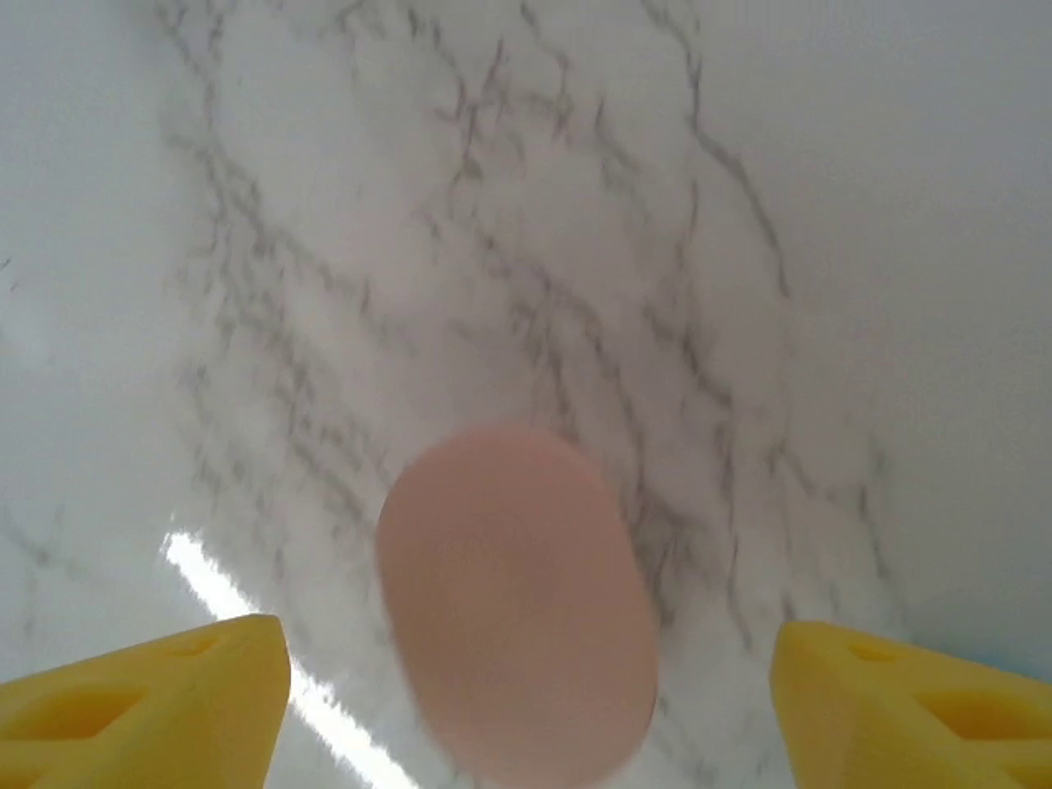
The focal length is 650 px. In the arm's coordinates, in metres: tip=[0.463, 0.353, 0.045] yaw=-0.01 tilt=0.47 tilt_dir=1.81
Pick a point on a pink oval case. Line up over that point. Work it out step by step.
Pink oval case: pixel (520, 602)
Going straight down, the gripper lands at: (534, 630)
Error right in the picture ≈ -0.002 m
Error up in the picture ≈ 0.005 m
Picture right, in the arm's axes = (cos(yaw), sin(yaw)) = (cos(-0.01), sin(-0.01)) = (1.000, -0.010)
Picture up, in the arm's axes = (-sin(yaw), cos(yaw)) = (0.010, 1.000)
Move = error right × picture right + error up × picture up = -0.002 × (1.000, -0.010) + 0.005 × (0.010, 1.000) = (-0.002, 0.005) m
New position = tip + move = (0.463, 0.353) + (-0.002, 0.005) = (0.461, 0.358) m
Distance to move = √((-0.002)² + 0.005²) = 0.005 m
Lined up before the move (within 0.02 m)? 0.005 < 0.02, so yes
